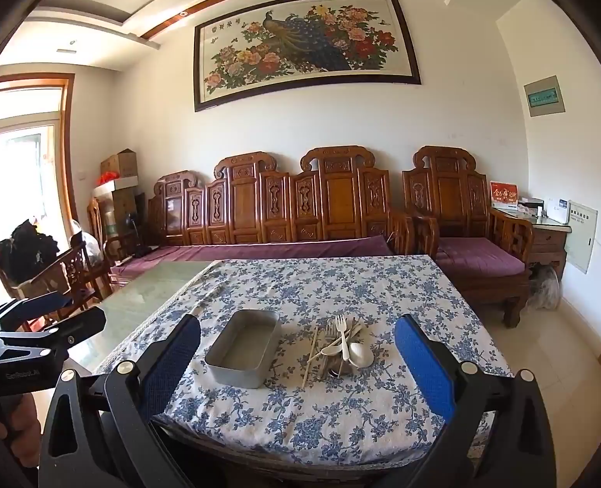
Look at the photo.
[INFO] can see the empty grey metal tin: 1
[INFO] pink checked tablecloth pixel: Pink checked tablecloth not found
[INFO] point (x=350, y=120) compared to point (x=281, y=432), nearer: point (x=281, y=432)
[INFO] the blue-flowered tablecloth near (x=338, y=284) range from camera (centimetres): 79
